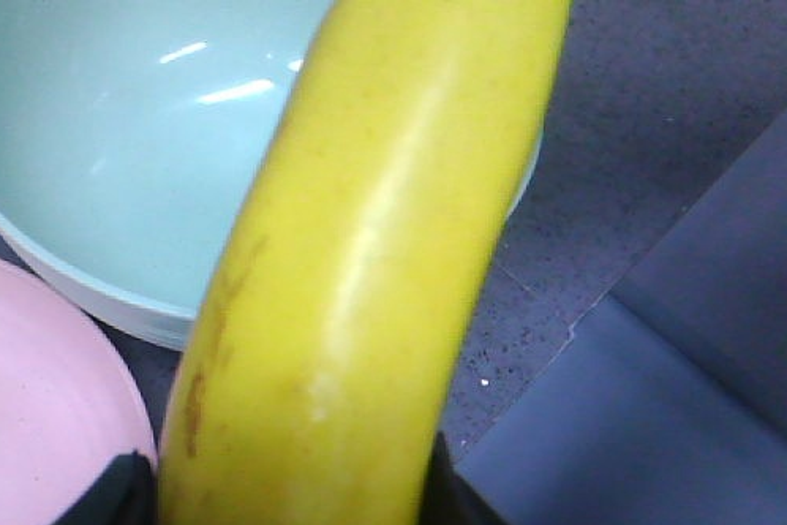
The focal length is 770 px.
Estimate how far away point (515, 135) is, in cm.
11.4
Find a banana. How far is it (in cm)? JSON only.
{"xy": [315, 375], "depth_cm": 10.0}
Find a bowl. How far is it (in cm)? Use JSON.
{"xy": [103, 127], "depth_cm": 32.1}
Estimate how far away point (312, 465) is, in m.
0.099
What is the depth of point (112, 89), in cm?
32.3
